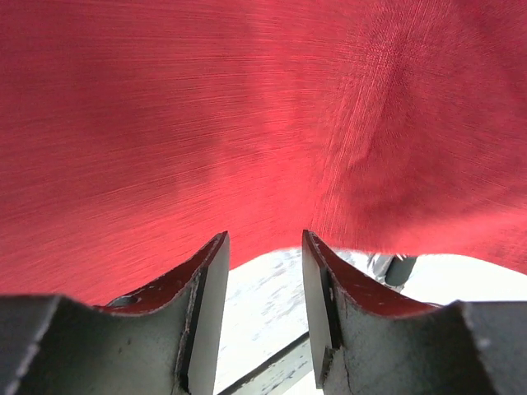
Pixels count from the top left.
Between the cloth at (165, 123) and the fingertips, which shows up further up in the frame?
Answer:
the cloth at (165, 123)
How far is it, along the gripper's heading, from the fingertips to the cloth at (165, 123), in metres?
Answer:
approximately 0.033m
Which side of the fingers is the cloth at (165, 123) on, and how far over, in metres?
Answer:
left by 0.043m
